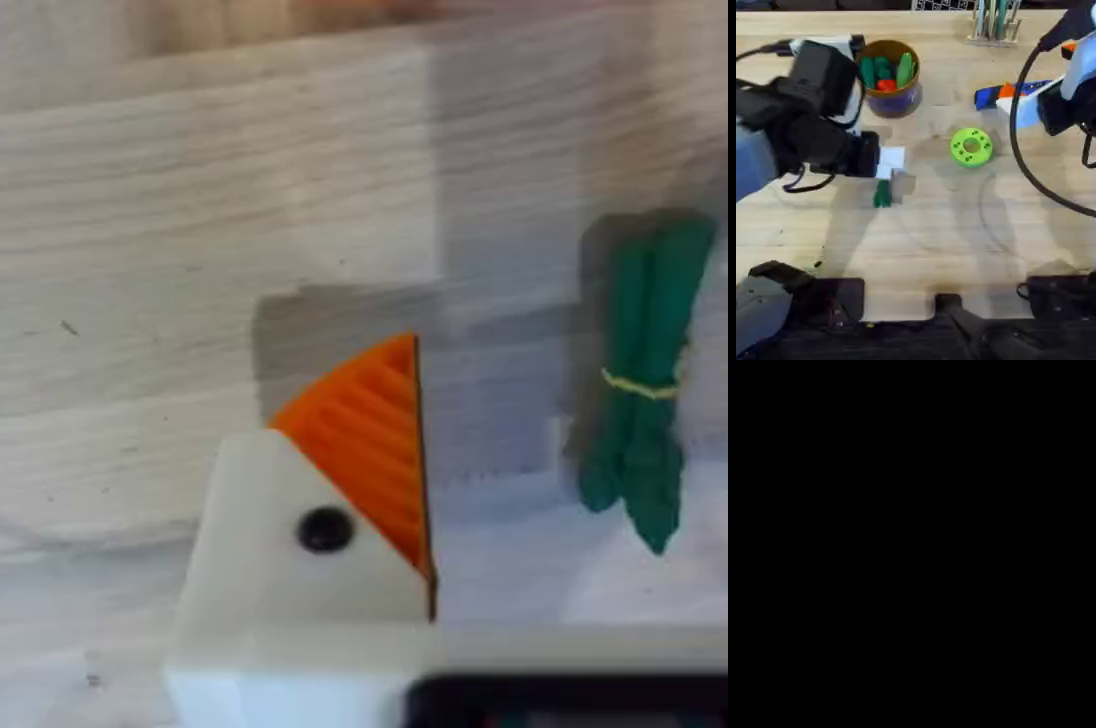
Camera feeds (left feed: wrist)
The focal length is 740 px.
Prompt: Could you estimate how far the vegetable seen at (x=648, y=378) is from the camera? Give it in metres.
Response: 0.212

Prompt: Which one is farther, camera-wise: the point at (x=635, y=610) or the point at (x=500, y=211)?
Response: point at (x=635, y=610)

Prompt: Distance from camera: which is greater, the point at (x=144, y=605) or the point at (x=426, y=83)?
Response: point at (x=144, y=605)

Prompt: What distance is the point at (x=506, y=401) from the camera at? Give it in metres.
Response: 0.230

